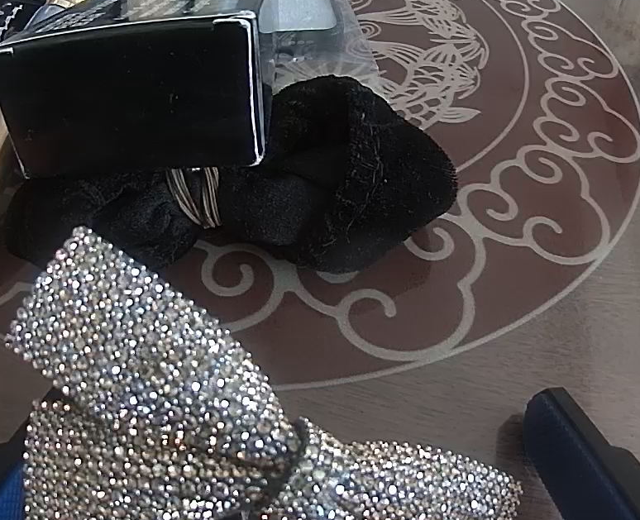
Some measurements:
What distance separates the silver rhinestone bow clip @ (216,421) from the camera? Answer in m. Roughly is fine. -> Roughly 0.07 metres
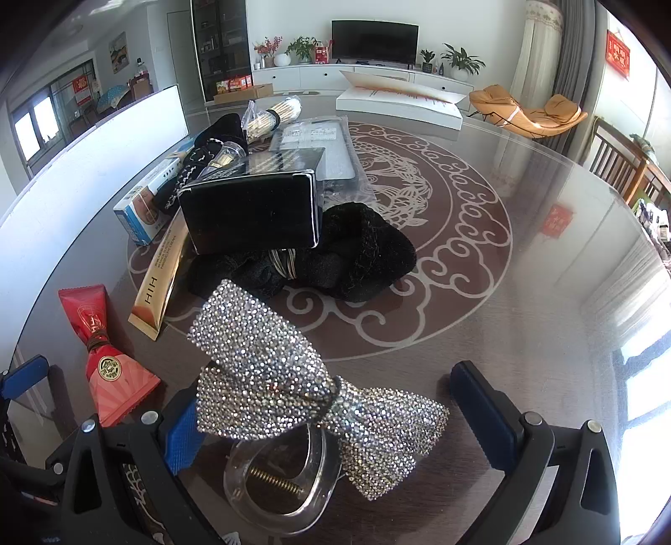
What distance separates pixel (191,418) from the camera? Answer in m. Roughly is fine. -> Roughly 0.07 metres
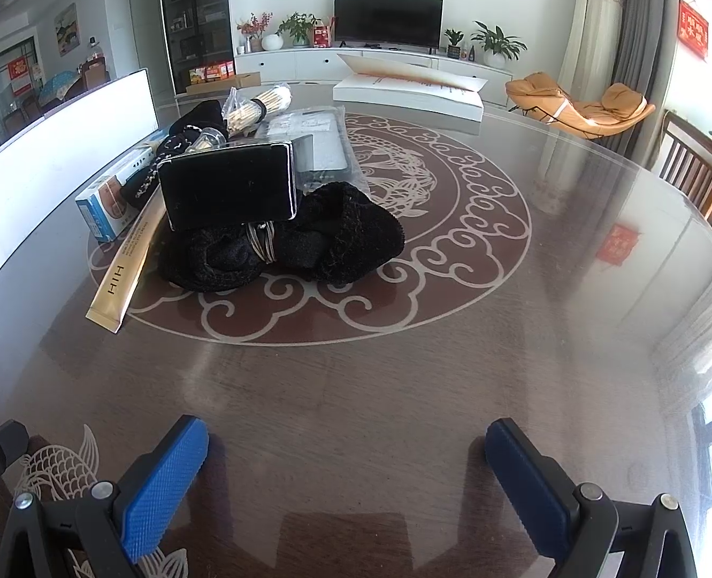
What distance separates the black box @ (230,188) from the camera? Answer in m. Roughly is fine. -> Roughly 0.12 metres
